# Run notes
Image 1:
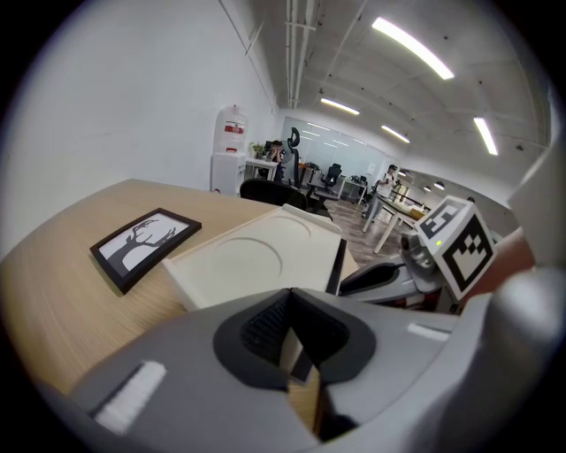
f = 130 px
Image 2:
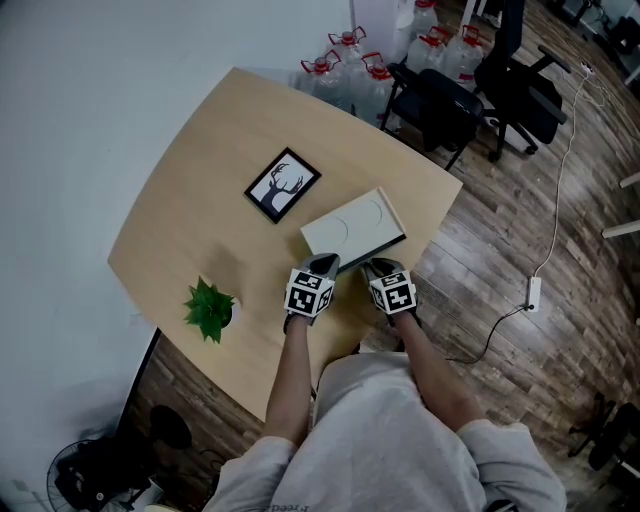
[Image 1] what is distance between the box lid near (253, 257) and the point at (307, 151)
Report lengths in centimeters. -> Straight line: 502 centimeters.
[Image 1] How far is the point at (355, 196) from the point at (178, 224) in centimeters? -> Roughly 550 centimeters.
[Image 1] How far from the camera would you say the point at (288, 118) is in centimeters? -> About 383 centimeters.
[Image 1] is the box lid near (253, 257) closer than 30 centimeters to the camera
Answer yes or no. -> Yes.
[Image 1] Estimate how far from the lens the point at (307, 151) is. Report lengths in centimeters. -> Looks like 433 centimeters.
